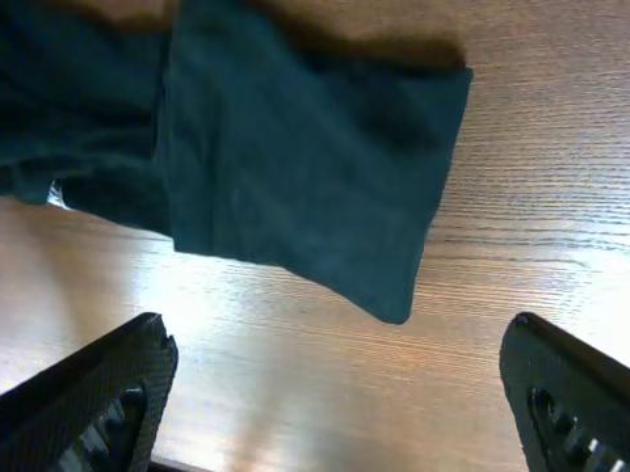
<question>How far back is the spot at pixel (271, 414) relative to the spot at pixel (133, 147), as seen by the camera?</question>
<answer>12.4 centimeters</answer>
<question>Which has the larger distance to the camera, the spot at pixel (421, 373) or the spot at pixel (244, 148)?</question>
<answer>the spot at pixel (421, 373)</answer>
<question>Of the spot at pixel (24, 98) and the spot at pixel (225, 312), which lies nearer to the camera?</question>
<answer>the spot at pixel (24, 98)</answer>
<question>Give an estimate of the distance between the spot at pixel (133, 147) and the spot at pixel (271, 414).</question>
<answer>25.6 centimeters</answer>
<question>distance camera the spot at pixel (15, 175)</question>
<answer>28.4 centimeters</answer>
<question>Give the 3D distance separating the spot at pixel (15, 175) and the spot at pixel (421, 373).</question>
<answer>30.2 centimeters</answer>
